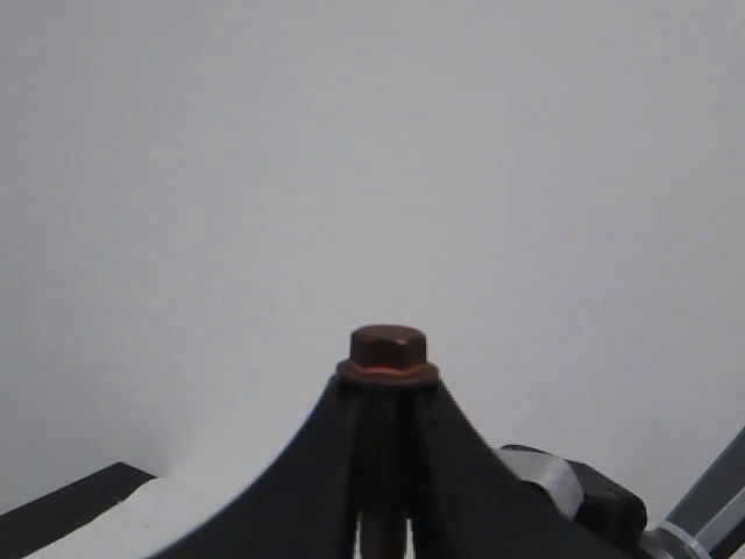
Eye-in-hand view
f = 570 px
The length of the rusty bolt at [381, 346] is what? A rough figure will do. approximately 15 mm
